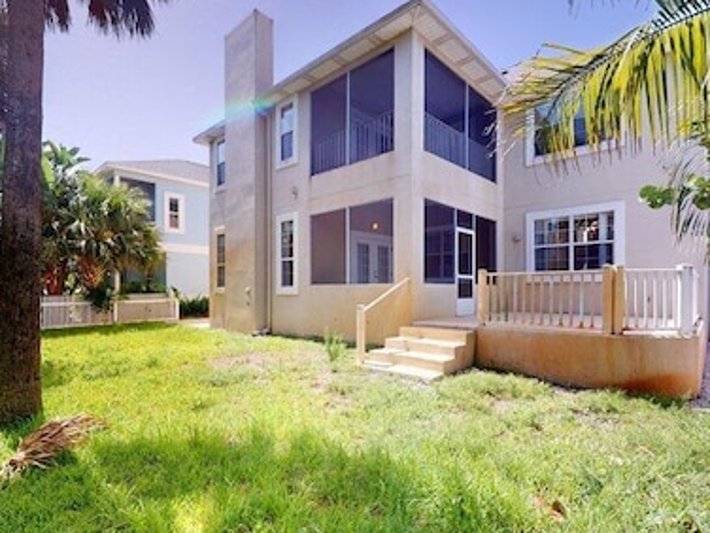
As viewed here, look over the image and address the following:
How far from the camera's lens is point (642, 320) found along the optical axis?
7691 millimetres

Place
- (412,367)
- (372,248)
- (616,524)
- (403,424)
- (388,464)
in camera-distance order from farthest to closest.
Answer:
1. (372,248)
2. (412,367)
3. (403,424)
4. (388,464)
5. (616,524)

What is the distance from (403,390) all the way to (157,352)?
18.9 ft

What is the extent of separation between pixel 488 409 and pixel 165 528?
415 cm

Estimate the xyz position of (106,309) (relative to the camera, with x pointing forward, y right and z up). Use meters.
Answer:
(15.40, -9.43, -1.63)

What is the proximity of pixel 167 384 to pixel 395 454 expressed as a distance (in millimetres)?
4221

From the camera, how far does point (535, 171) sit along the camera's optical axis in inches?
443

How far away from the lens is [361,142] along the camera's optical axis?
35.8 ft

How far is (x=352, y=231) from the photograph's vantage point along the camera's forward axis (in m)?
12.8

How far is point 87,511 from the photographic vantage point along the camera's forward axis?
2814mm

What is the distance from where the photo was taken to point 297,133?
38.9 ft

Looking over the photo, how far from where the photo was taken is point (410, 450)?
3948 millimetres

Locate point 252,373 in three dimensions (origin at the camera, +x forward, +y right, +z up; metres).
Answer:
(7.17, -1.82, -1.87)

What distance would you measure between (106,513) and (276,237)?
990cm

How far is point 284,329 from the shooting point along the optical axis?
11946 mm

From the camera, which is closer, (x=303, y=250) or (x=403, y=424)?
(x=403, y=424)

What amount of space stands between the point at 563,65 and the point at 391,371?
5.37m

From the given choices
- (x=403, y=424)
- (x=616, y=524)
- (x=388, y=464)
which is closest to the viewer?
(x=616, y=524)

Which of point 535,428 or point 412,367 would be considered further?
point 412,367

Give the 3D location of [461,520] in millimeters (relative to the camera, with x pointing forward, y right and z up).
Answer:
(2762, 700, -1698)

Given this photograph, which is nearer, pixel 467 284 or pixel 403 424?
pixel 403 424

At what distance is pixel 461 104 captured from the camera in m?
11.5

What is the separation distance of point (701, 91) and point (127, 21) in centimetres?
754
